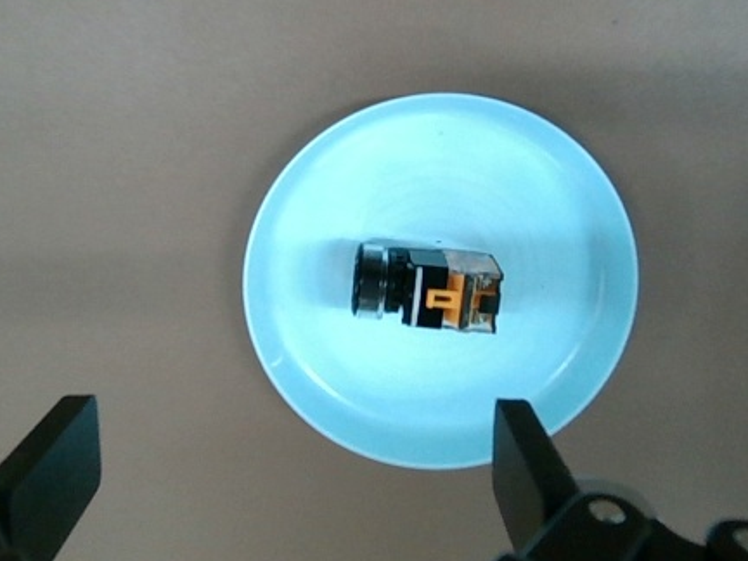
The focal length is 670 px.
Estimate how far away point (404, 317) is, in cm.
30.0
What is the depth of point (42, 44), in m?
0.320
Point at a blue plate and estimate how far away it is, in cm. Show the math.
Position in the image: (449, 170)
Edges: (260, 360), (618, 199)
Span in pixels = sqrt((618 - 260)^2 + (360 - 199)^2) = 393 px
Physical span ≈ 18.7 cm
Depth = focal length * physical span / span in pixels = 670 * 18.7 / 393 = 31.9 cm
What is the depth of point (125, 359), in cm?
34.8
